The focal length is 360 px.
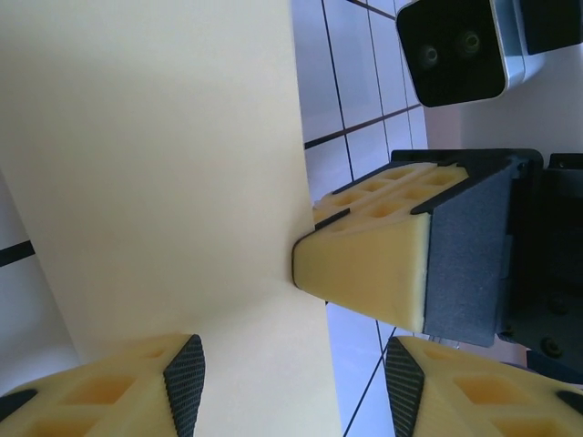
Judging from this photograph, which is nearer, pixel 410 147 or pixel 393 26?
pixel 393 26

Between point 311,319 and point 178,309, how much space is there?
47mm

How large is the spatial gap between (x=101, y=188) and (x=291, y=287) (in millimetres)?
62

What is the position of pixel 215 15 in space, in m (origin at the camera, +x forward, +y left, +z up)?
(0.087, 0.018, 0.050)

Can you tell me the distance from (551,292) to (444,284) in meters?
0.044

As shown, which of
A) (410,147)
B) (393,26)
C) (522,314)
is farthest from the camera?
(410,147)

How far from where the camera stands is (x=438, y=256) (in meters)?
0.099

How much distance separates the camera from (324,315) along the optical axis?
12.7cm

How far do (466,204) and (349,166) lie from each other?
18.1 centimetres

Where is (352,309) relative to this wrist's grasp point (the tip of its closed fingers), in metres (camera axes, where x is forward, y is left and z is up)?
(0.013, -0.017, 0.008)

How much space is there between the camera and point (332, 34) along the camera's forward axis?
0.852 feet

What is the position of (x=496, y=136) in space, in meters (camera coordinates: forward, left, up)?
(0.135, -0.078, 0.032)

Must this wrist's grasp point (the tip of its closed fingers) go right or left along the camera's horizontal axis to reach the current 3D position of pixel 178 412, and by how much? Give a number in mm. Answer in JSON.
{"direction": "left", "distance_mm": 26}

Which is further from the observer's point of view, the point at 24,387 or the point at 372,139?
the point at 372,139

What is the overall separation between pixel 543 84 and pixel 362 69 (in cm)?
20.8

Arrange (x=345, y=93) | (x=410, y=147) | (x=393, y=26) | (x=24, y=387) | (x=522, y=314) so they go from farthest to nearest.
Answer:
(x=410, y=147), (x=393, y=26), (x=345, y=93), (x=522, y=314), (x=24, y=387)

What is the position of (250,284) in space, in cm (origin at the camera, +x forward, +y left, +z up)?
(10.6, 1.2, -1.9)

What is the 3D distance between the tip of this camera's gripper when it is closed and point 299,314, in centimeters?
2.7

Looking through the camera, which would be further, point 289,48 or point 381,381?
point 381,381

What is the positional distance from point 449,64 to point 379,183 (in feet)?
0.160

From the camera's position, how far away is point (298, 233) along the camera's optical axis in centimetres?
11.3

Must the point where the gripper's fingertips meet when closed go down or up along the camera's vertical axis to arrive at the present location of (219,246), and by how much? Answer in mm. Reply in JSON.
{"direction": "up", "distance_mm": 27}

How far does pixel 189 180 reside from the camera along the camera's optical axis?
0.298 feet

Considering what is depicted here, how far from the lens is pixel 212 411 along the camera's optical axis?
107mm

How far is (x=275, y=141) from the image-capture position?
0.103 m

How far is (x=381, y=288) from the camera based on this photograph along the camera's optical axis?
0.101 meters

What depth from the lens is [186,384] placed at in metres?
0.082
